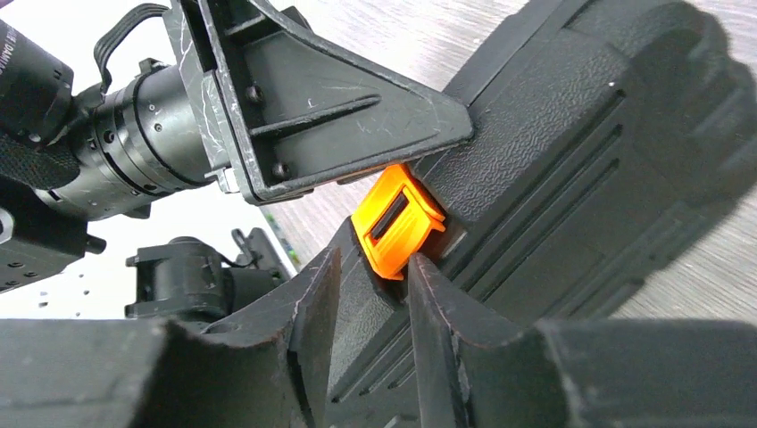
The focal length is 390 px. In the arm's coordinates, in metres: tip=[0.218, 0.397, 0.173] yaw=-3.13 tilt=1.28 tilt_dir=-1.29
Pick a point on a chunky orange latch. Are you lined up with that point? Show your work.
Chunky orange latch: pixel (398, 214)
Where the gripper would land if lowered vertically: (382, 260)
Error right in the image: about 0.005 m
Error up in the image: about 0.019 m
Image right, in the arm's axes = (cos(yaw), sin(yaw)) = (cos(-3.13), sin(-3.13)) = (-1.000, -0.012)
Image up, in the arm's axes = (-sin(yaw), cos(yaw)) = (0.012, -1.000)
Move = error right * image right + error up * image up = 0.005 * (-1.000, -0.012) + 0.019 * (0.012, -1.000) = (-0.005, -0.019) m
Target = tip + move = (0.218, 0.397) + (-0.005, -0.019) = (0.213, 0.378) m
Length of the move = sqrt((-0.005)^2 + (-0.019)^2) = 0.01965 m
Lined up (within 0.02 m)? 0.01965 < 0.02, so yes
